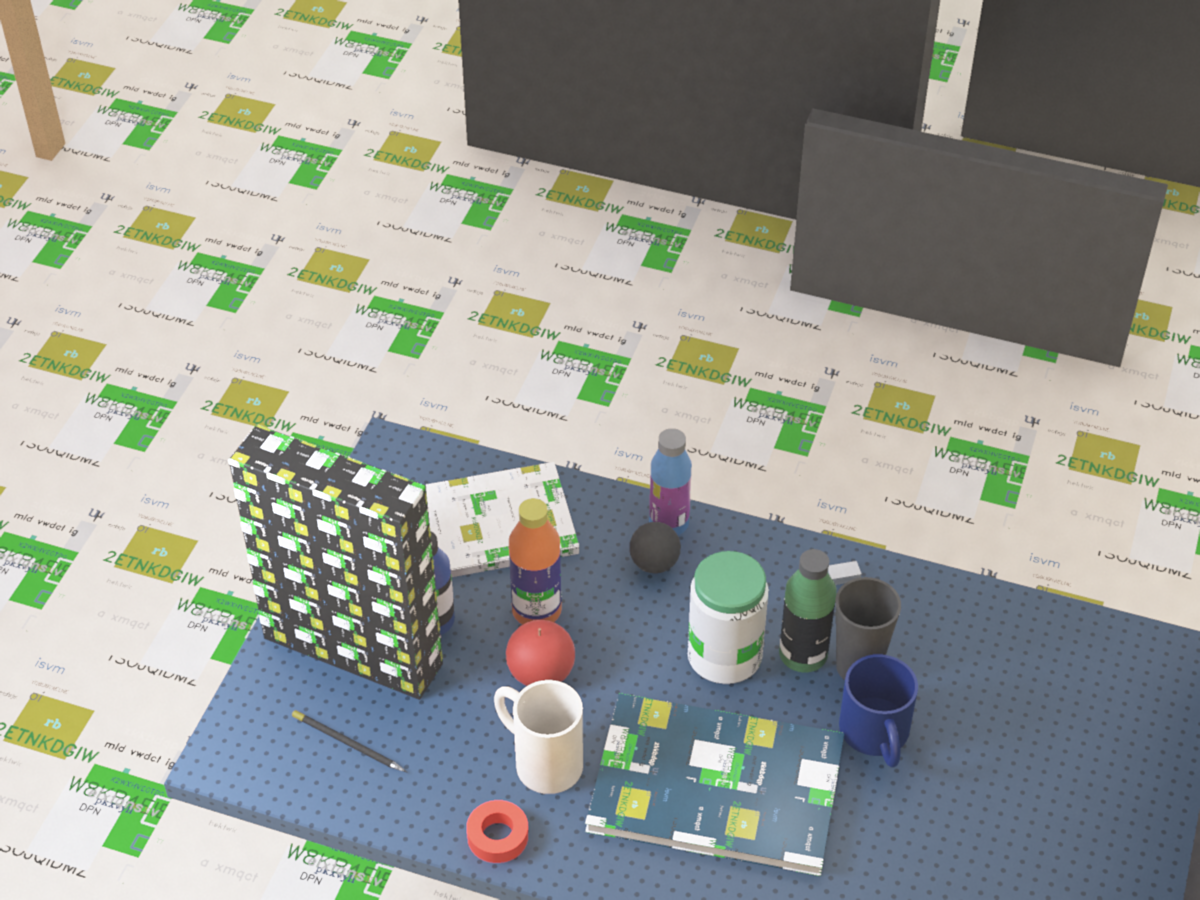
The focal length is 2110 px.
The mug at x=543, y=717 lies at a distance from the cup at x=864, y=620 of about 0.36 m.
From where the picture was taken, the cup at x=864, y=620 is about 2.22 m away.
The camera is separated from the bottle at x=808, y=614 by 2.16 m.
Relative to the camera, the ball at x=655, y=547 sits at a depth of 2.29 m.
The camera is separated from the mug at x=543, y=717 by 2.15 m.
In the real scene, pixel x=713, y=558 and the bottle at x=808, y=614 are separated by 0.11 m, point to point.
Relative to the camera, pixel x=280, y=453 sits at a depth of 2.06 m.
